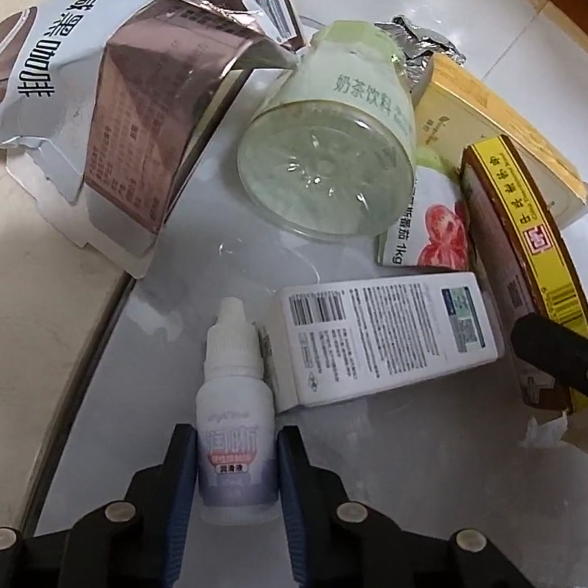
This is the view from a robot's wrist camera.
For my lab report, what is the width of the small white bottle located at (233, 403)? Round it.
Answer: 2 centimetres, roughly.
How far is the small white bottle located at (233, 403) from where the picture was taken? Round it.
Answer: It's 11 centimetres away.
